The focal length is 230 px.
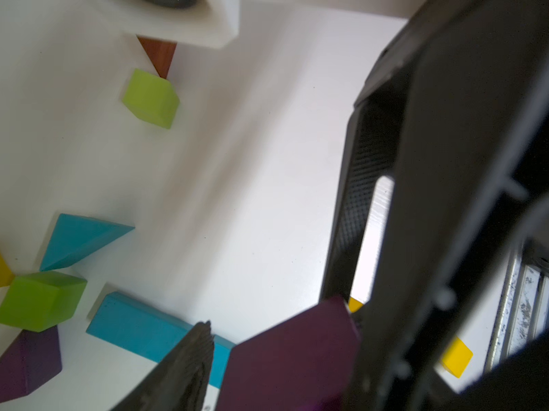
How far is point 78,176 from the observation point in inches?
8.54

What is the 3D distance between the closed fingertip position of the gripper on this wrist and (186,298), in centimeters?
15.0

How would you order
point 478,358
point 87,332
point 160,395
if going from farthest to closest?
1. point 478,358
2. point 87,332
3. point 160,395

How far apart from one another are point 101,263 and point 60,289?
3.2 cm

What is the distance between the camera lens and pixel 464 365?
217 mm

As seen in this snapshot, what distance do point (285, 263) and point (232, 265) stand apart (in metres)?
0.050

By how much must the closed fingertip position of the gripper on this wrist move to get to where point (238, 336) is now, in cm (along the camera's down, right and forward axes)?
(6.2, -4.1, 11.9)

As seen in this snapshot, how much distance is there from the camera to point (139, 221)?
217mm

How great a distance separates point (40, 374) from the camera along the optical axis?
183mm

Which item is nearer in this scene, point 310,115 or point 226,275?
point 226,275

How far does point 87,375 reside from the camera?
7.94 inches

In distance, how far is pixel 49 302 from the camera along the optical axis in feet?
0.586

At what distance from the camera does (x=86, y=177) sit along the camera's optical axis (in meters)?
0.218

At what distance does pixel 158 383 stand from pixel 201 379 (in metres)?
0.027

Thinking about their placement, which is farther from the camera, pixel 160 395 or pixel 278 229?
pixel 278 229

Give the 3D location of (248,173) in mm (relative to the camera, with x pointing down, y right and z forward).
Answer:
(-30, -25, 232)

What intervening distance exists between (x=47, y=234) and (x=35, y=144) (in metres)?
0.074

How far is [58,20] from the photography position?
0.758 feet

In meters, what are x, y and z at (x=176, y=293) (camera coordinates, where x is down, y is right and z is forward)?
(0.073, -0.086, 0.213)

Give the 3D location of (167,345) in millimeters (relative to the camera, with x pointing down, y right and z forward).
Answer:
(108, -87, 197)

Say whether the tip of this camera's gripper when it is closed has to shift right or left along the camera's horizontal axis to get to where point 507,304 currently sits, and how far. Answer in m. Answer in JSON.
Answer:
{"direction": "right", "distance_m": 0.265}

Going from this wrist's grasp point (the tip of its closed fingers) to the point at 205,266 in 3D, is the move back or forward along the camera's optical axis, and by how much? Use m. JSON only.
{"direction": "forward", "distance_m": 0.123}

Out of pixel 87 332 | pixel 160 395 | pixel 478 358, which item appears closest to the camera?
pixel 160 395

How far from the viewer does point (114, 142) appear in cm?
22.3

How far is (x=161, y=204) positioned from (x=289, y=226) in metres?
0.120

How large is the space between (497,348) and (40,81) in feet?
1.722
